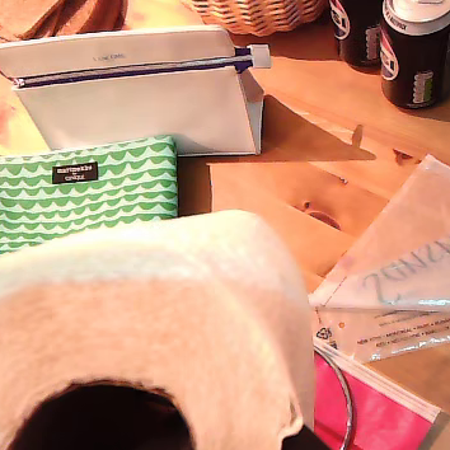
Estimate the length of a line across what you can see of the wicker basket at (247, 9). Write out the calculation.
True size ≈ 12.6 cm
Edges: (196, 10), (322, 10)
Size in the image = 322 − 196 = 126 px
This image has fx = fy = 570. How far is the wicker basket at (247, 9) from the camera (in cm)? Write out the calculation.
Depth = focal length × true size ÷ size in the image = 570 × 12.6 ÷ 126 = 57.0 cm
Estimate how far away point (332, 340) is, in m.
0.499
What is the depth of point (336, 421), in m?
0.476
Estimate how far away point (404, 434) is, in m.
0.460
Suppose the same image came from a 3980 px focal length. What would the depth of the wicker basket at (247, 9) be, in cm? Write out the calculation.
Depth = focal length × true size ÷ size in the image = 3980 × 12.6 ÷ 126 = 398.0 cm
